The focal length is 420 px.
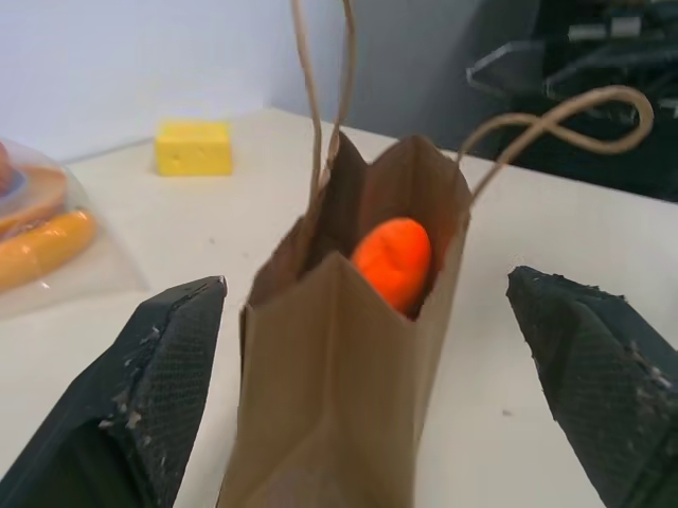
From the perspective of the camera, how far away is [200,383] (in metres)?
0.083

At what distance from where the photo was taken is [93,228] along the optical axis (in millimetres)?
412

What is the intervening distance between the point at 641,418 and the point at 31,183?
494mm

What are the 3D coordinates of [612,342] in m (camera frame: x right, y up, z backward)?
(0.044, -0.014, -0.066)

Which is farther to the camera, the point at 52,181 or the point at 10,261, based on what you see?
the point at 52,181

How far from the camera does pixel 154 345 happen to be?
2.62 inches

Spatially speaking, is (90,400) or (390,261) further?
(390,261)

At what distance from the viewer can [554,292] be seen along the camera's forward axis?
8.3 centimetres

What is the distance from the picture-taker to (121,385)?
0.060 m

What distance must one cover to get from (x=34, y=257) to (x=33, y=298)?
35 millimetres

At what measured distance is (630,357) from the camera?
63 millimetres

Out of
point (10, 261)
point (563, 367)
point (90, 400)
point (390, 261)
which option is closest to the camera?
point (90, 400)

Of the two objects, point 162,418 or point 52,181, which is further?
point 52,181

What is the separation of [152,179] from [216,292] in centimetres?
52.0

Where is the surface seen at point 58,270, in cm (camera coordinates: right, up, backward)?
(-24.8, -1.2, -36.4)

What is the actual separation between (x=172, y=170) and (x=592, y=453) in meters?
0.578

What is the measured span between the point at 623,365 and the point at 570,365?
13 mm

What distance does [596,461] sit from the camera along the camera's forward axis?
0.071 meters

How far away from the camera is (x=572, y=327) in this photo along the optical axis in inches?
2.97

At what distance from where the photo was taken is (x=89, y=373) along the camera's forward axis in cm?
6.3

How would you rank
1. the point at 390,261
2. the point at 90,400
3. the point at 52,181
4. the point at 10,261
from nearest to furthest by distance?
the point at 90,400 < the point at 390,261 < the point at 10,261 < the point at 52,181

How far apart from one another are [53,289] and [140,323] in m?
0.349

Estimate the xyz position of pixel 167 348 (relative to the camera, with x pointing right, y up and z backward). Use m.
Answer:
(-0.028, -0.015, -0.069)
